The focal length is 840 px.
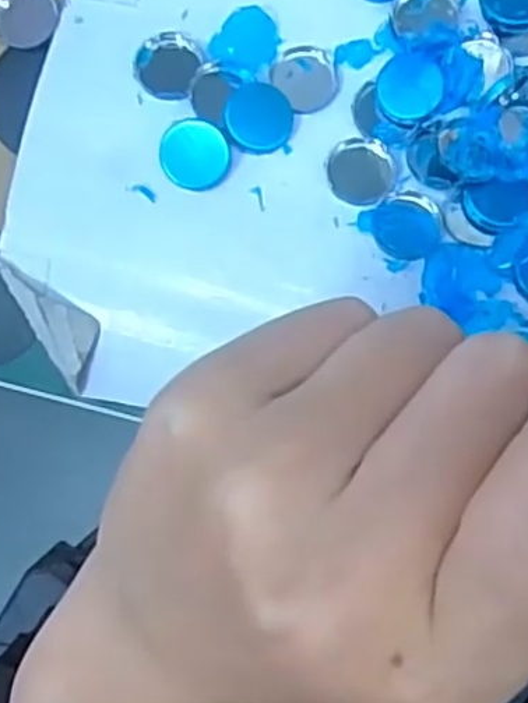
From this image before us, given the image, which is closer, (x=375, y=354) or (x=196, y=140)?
(x=375, y=354)

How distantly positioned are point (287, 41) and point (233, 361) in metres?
0.13

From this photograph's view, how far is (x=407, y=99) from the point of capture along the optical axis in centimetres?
22.2

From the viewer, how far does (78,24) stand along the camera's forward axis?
0.24m

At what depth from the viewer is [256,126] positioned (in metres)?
0.23

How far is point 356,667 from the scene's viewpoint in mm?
109

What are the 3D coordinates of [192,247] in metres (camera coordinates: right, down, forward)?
(-0.019, -0.028, 0.225)

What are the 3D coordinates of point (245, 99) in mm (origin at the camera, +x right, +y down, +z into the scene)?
(-5, -68, 226)

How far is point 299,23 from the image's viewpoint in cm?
23.3

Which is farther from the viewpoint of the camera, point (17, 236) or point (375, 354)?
point (17, 236)

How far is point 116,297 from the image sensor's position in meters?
0.23

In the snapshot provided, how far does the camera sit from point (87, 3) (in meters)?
0.24

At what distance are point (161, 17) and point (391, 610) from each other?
18.6cm

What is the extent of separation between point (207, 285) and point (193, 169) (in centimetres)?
3.1

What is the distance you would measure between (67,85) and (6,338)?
71 millimetres

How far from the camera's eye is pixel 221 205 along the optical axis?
0.23 metres

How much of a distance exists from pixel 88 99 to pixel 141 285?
5.3cm

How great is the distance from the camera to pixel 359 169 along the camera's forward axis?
224 millimetres

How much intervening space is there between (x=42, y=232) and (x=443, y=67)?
11.5 centimetres

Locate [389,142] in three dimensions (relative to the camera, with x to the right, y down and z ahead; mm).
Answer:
(34, -56, 223)
